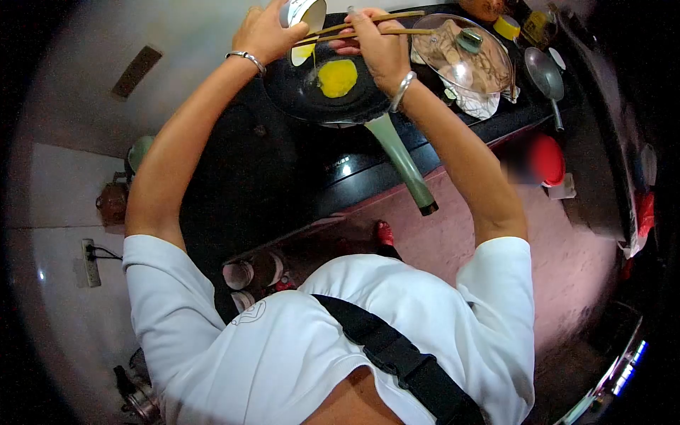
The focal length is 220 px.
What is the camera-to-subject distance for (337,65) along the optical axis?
45.6 centimetres

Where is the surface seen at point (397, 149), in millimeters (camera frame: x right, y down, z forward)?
(99, -103, 348)

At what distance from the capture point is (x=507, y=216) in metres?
0.200

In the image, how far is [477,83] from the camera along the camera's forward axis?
1.426 ft

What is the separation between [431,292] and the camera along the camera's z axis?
196 millimetres

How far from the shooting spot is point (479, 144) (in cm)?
19.9

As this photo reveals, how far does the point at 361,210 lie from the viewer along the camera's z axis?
125.4cm

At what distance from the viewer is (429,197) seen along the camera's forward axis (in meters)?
0.325

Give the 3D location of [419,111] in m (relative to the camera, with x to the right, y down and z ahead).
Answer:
(0.090, -0.110, 0.213)

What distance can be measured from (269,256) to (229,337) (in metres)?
0.887

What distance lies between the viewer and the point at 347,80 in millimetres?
459

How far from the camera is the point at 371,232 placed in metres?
1.274

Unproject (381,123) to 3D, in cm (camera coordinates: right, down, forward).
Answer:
(7.7, -15.4, 35.9)
